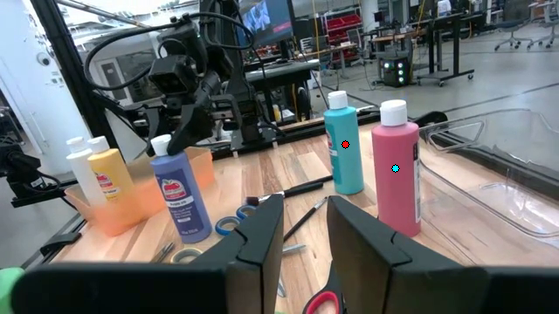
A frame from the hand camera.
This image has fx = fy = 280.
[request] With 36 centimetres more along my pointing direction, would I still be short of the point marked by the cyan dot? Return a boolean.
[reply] False
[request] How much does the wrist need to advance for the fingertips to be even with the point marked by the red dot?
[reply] About 31 centimetres.
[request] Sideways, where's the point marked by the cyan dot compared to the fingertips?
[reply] Right 12 centimetres.
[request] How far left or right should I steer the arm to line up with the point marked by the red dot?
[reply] Right 9 centimetres.
